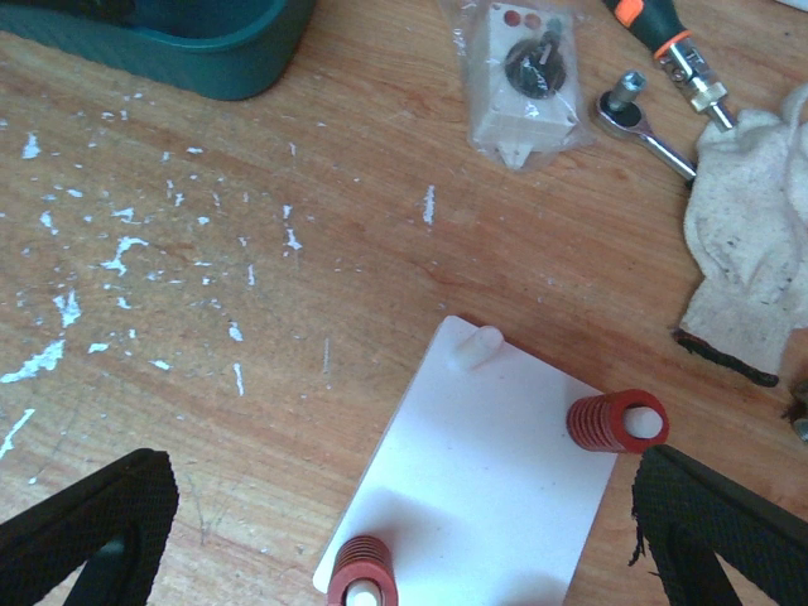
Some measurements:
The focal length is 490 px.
Measure how far the white plate at pixel (486, 486) is from the gripper's fingertips. I need it in inches. Tell me briefly.
Around 7.2 in to the white plate at pixel (486, 486).
